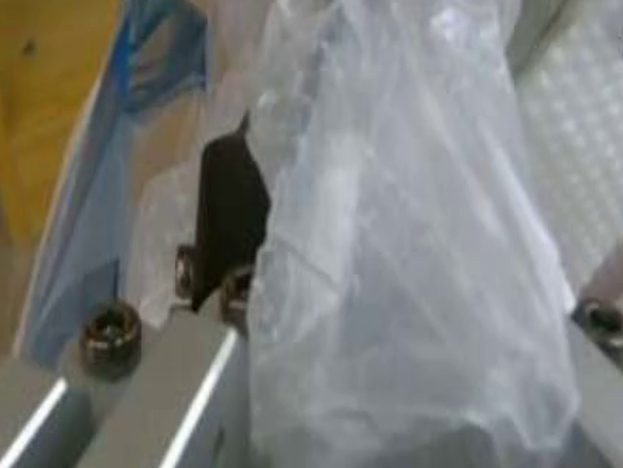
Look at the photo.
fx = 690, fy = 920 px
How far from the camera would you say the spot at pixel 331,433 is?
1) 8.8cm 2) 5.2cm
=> 1
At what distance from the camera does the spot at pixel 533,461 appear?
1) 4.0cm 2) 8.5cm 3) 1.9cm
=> 2
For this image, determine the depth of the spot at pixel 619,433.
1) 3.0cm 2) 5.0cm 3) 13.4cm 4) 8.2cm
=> 4
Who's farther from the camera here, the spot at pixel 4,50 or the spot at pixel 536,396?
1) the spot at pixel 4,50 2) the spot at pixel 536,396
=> 1
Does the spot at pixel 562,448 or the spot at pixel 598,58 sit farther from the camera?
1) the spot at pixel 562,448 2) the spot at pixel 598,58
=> 2
